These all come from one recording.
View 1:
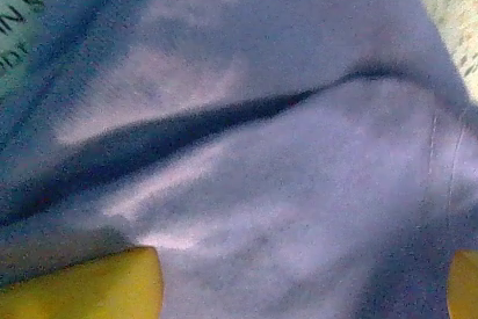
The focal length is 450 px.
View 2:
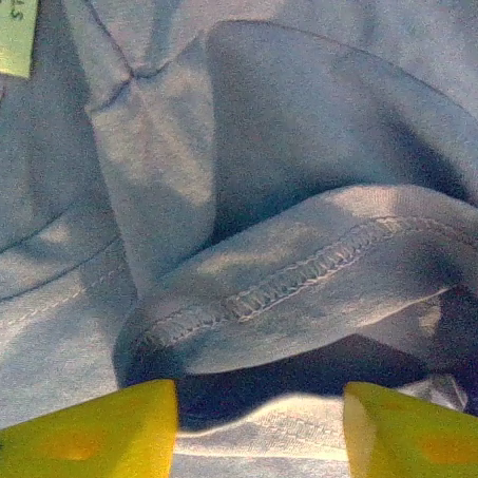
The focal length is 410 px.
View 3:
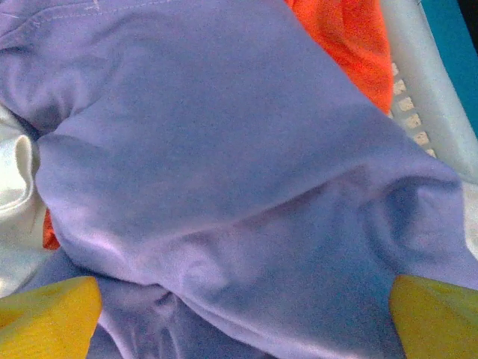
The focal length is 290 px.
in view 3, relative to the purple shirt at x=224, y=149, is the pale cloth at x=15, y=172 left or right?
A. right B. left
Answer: B
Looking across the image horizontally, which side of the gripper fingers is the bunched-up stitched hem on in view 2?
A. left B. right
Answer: B
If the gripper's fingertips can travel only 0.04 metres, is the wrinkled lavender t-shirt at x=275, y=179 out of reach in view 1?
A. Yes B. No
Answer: B
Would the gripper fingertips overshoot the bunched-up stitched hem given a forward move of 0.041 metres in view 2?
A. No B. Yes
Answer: B
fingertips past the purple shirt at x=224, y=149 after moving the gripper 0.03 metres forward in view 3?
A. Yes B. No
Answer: B
